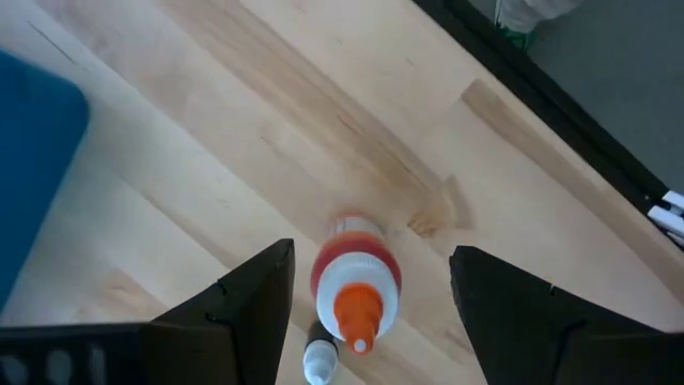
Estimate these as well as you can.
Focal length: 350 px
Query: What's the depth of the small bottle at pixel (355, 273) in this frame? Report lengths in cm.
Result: 11.0 centimetres
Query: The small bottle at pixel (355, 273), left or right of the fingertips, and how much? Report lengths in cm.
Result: 0.7 centimetres to the left
